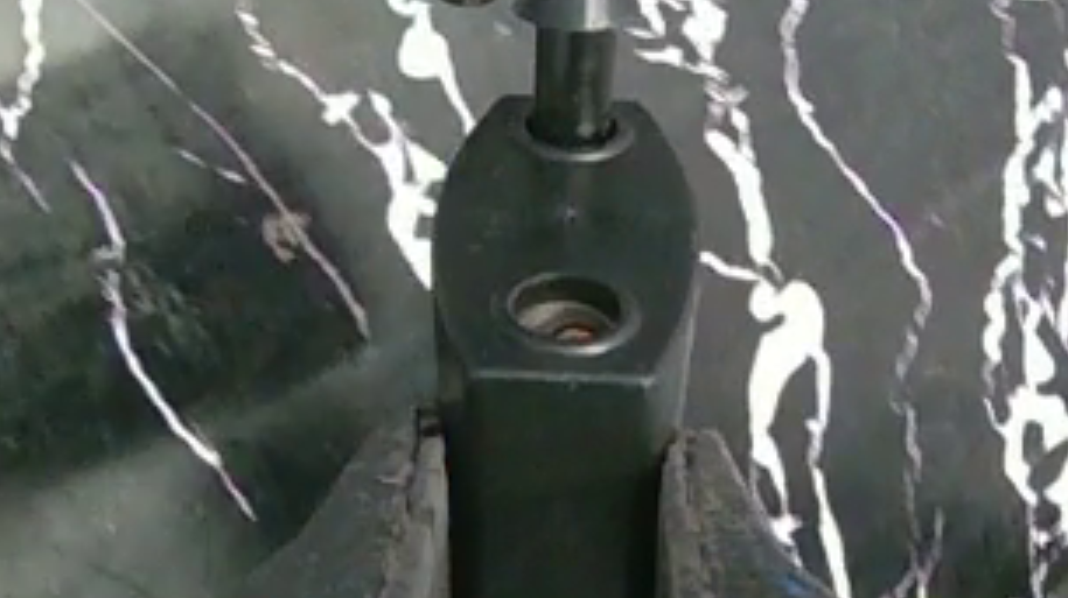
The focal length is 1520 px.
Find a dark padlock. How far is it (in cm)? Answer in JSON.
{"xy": [569, 215], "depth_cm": 14.1}
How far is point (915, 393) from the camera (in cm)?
29.1
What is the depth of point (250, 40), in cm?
19.3
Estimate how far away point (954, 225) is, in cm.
29.0
